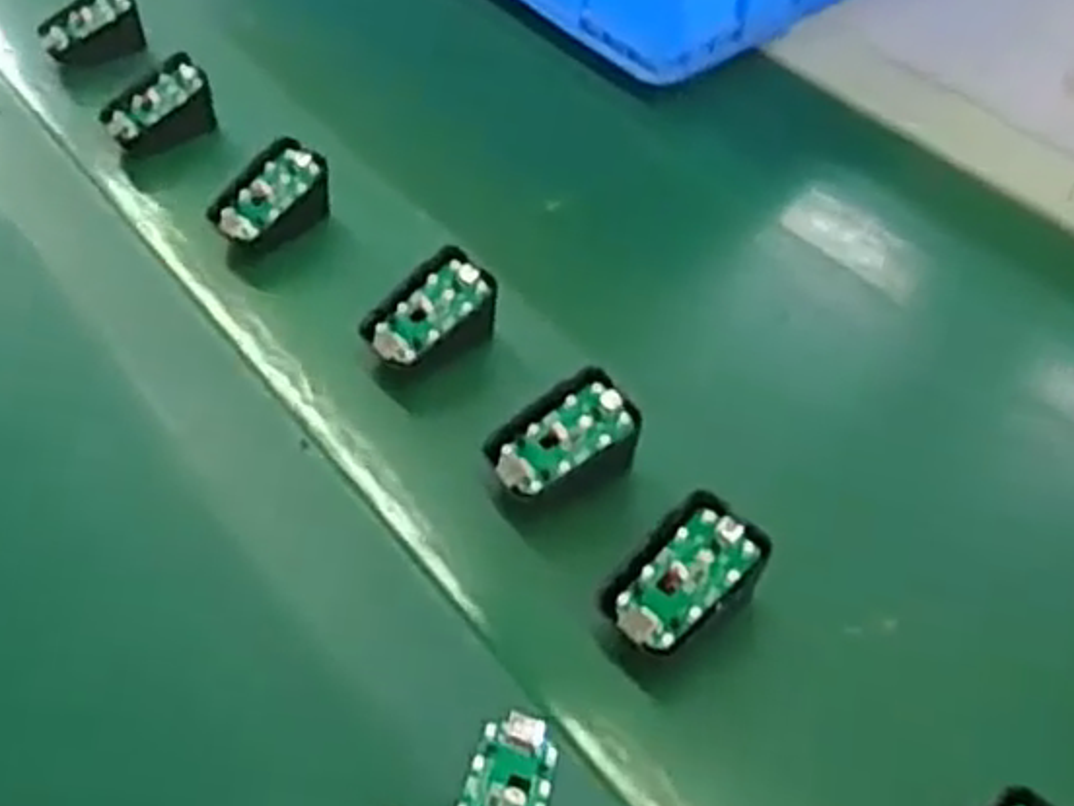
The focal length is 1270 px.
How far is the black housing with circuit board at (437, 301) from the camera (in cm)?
65.1
